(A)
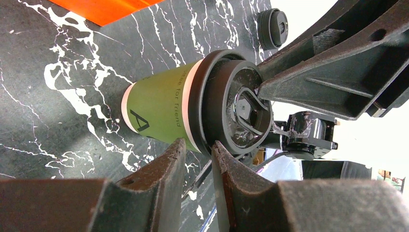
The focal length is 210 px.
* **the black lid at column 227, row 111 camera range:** 148 mm
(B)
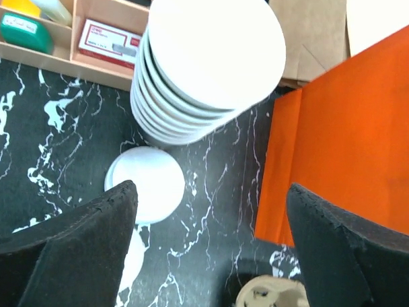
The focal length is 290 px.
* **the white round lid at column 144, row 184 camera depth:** 332 mm
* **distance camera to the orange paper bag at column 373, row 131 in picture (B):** 242 mm
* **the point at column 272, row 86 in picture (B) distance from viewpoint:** 181 mm
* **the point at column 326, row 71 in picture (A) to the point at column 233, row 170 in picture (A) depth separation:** 62 mm
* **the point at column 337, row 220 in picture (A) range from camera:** 29 mm
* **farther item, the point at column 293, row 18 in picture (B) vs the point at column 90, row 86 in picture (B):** the point at column 293, row 18 in picture (B)
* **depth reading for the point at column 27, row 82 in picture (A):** 152 mm
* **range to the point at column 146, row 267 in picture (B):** 357 mm
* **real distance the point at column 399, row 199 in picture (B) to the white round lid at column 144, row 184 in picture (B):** 245 mm
